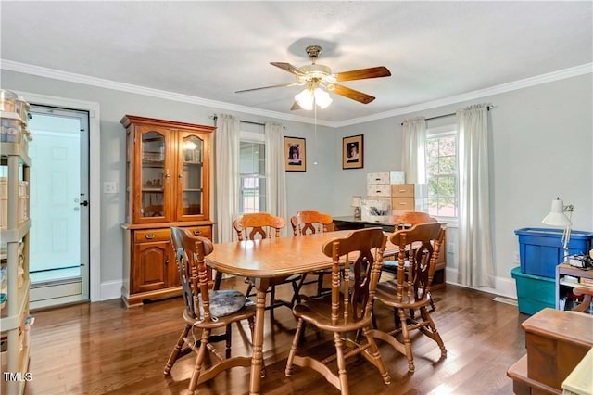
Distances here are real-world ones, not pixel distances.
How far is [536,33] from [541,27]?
11 cm

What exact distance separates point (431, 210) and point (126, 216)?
12.9 feet

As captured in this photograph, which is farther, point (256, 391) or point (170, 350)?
point (170, 350)

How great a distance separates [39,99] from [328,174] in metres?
4.04

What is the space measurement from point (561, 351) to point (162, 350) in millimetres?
2372

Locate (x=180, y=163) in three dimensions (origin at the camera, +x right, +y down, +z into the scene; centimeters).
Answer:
(-133, -39, 366)

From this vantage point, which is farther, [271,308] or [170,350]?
[271,308]

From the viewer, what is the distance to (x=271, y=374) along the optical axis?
81.4 inches

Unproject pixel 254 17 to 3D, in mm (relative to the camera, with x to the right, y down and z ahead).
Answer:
(-292, -1248, 2215)

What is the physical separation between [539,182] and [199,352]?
372 cm

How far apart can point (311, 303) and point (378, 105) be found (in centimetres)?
330

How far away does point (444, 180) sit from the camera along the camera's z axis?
4336mm

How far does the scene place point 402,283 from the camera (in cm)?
215

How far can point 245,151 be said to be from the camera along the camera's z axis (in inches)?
185

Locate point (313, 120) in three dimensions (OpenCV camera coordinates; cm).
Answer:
(29, -129, 534)

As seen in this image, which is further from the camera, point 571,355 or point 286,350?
point 286,350

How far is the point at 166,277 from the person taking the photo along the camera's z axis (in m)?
3.53

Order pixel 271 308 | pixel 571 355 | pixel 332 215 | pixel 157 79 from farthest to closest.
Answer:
pixel 332 215 > pixel 157 79 > pixel 271 308 > pixel 571 355

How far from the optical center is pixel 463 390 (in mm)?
1893

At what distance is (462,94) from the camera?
13.0ft

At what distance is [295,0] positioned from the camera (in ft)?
6.66

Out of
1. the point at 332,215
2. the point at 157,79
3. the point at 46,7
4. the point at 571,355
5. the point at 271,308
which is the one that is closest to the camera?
the point at 571,355

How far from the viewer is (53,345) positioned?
8.03ft
